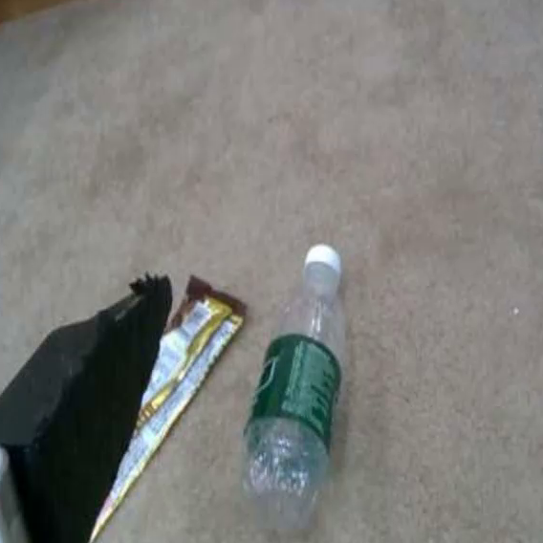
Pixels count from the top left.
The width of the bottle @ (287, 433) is 2 inches.
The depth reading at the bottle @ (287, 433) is 12 inches.
